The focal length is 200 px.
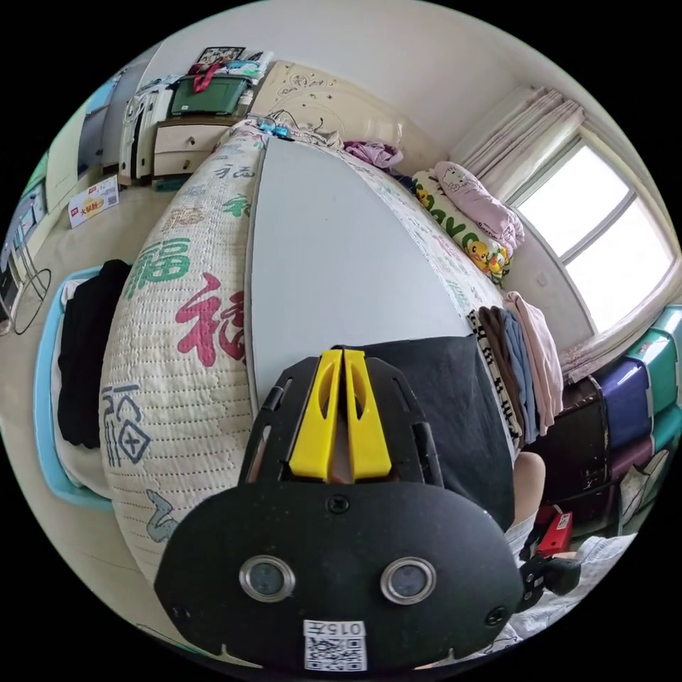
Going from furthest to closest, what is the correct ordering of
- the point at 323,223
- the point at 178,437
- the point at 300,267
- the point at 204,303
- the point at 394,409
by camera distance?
the point at 323,223, the point at 300,267, the point at 204,303, the point at 178,437, the point at 394,409

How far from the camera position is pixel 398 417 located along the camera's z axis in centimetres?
7.8

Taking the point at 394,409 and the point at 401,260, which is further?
the point at 401,260

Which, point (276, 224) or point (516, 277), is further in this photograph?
point (516, 277)

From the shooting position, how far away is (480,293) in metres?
0.725

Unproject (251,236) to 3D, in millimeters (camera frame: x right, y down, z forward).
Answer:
(-138, -164, 252)

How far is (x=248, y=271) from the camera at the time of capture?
0.729 feet

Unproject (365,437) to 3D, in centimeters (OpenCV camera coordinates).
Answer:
(0.8, 3.4, 7.0)

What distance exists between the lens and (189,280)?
18.4 centimetres

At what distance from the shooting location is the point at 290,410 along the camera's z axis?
0.266 feet

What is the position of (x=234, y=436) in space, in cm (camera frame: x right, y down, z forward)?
(-9.4, 7.7, 14.6)

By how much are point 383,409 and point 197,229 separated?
0.350 m

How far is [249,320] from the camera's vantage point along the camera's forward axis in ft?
0.639

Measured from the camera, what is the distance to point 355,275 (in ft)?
1.016

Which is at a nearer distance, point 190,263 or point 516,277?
point 190,263

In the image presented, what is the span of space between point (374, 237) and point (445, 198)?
131.7 cm

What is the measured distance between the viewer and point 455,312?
453 millimetres

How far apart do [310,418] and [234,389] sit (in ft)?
0.399

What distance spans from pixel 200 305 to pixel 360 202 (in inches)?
22.51

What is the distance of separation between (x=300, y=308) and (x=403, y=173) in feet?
6.811

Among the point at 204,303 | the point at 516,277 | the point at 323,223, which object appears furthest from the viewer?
the point at 516,277

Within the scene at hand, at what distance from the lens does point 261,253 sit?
0.239 m

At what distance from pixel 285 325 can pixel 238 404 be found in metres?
0.094
